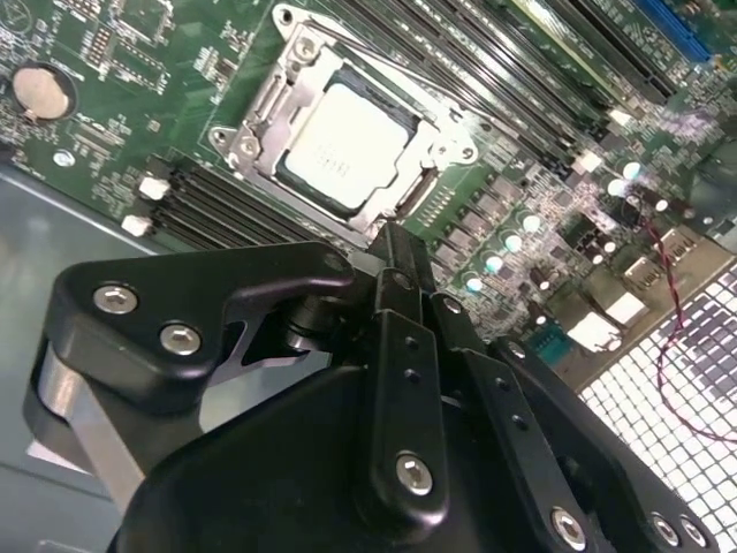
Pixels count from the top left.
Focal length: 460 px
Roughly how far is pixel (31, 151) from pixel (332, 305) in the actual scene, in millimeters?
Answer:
178 millimeters.
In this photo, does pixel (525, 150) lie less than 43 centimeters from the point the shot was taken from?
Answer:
Yes.
